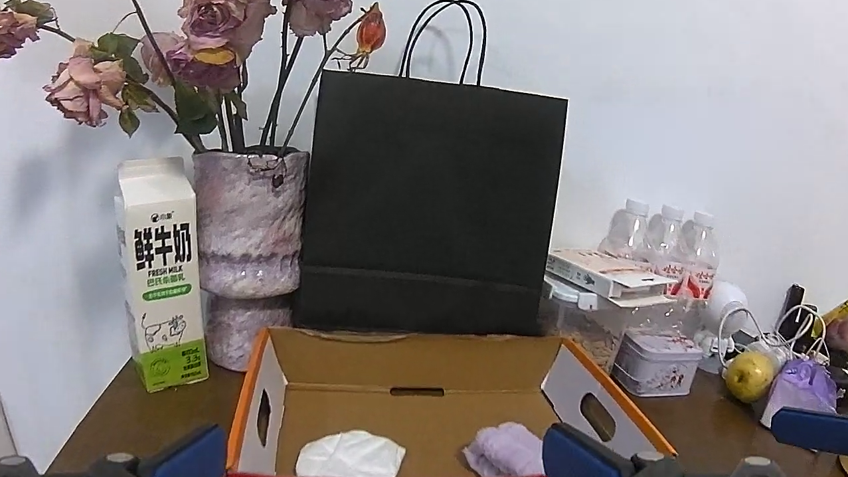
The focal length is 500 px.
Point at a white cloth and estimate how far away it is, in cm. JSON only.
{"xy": [351, 455], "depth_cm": 39.9}
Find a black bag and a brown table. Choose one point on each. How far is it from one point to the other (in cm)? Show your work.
Black bag: pixel (429, 209), depth ≈ 48.9 cm
Brown table: pixel (137, 402), depth ≈ 45.5 cm
Difference across the image ≈ 35.4 cm
Depth difference = 48.9 − 45.5 = 3.4 cm
Total distance = √(difference across the image² + depth difference²) = √(35.4² + 3.4²) = 35.6 cm
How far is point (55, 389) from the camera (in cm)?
66.1
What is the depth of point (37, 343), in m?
0.631
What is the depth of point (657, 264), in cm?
59.4
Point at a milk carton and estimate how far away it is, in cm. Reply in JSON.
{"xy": [162, 279], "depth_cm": 44.5}
